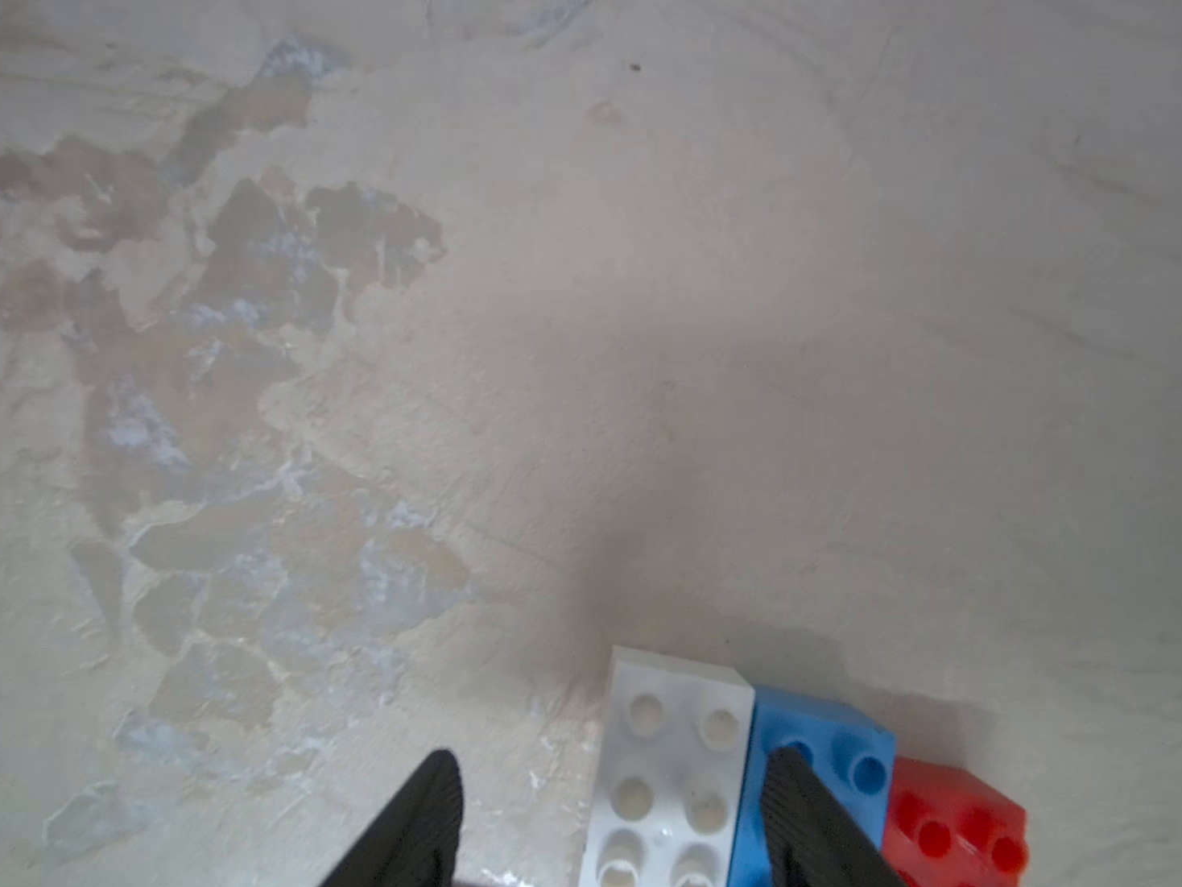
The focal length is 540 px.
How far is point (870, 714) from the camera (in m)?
0.14
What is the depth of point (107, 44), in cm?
15.1
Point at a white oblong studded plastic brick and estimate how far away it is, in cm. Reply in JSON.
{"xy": [682, 706], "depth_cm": 12.2}
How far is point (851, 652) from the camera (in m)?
0.14
